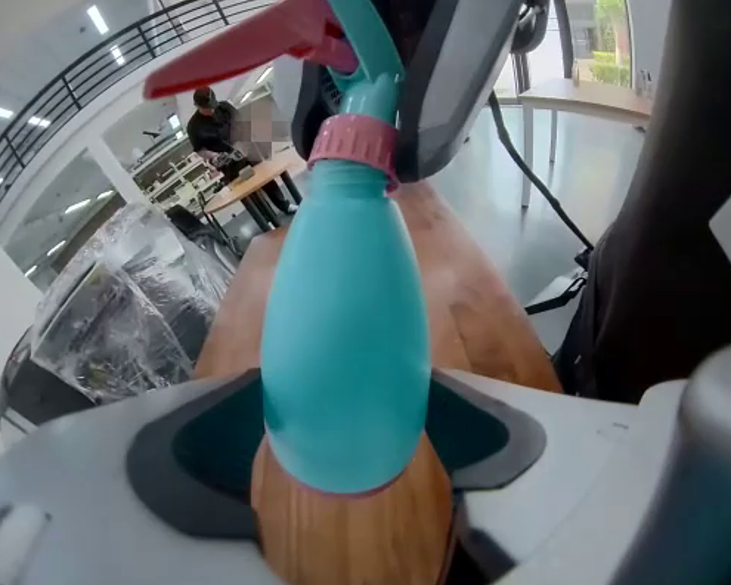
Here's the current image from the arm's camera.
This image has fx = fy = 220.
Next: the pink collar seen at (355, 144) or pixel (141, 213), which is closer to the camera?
the pink collar seen at (355, 144)

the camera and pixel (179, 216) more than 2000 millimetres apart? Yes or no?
no

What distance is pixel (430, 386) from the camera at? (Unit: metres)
around 0.081 metres

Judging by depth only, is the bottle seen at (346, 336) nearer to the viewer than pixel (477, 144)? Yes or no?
yes

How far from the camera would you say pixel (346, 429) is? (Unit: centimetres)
around 6.6 centimetres

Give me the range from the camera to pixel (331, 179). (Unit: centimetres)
around 5.8 centimetres

